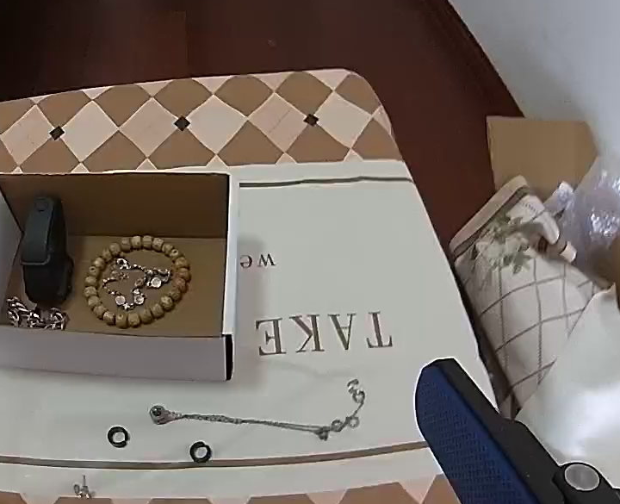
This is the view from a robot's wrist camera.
From this vantage point, how far off is pixel (346, 355)? Measure in mm. No need to be exact. Approx. 364 mm.
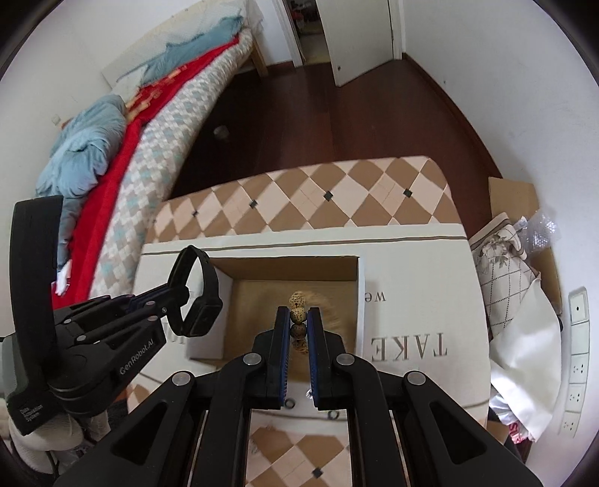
From this vantage point, how far off is pixel (375, 79)? Measure in mm. No need to be exact. Approx. 1189 mm.
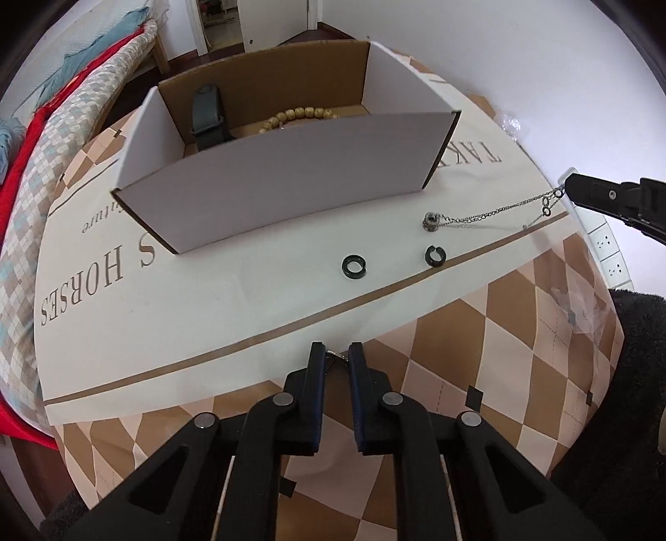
From this vantage point, how far off is pixel (291, 475)? Measure in mm. No need to be exact. Approx. 106 mm.
